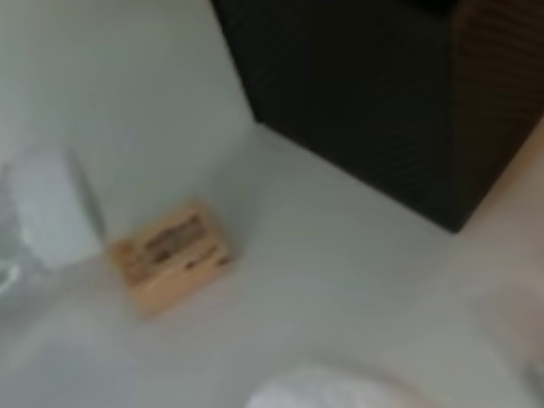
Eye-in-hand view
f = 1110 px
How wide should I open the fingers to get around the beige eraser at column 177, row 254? The beige eraser at column 177, row 254: about 3.1 cm.
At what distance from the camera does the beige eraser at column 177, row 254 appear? The depth is 32.1 cm.
